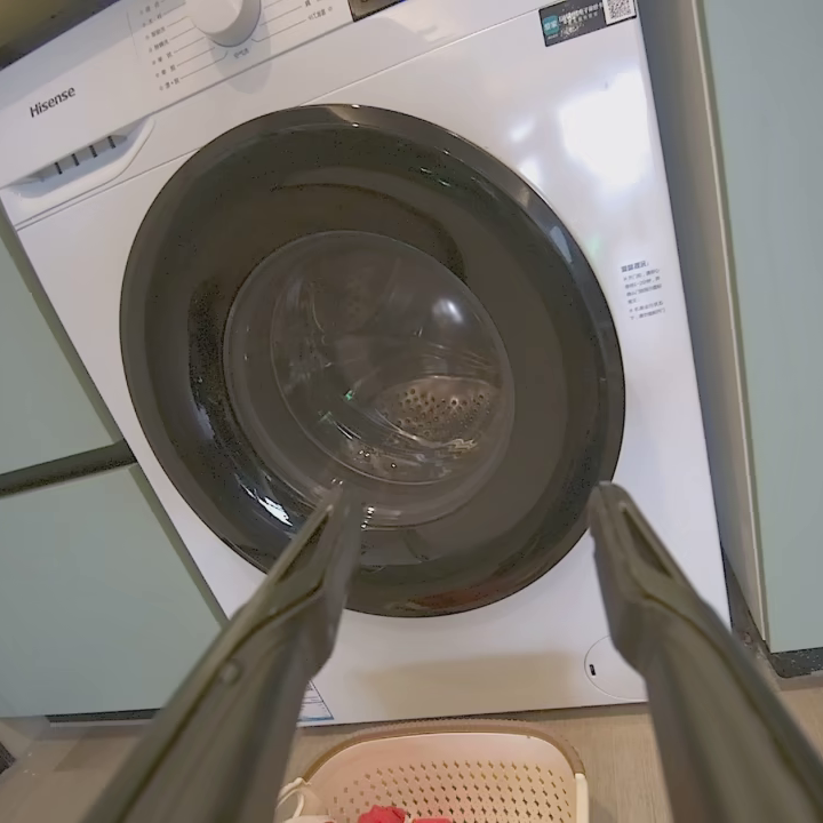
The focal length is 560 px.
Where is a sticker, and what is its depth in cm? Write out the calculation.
Position in the image: (640, 276)
Opposite edges: (639, 261), (648, 317)
Span in pixels = √((648 − 639)² + (317 − 261)²) = 57 px
Actual span ≈ 4.7 cm
Depth = focal length × actual span / span in pixels = 560 × 4.7 / 57 = 46.2 cm
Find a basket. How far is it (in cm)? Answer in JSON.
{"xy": [468, 769], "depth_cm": 56.6}
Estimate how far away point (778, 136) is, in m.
0.41
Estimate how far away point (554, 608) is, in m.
0.62
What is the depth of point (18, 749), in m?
0.95
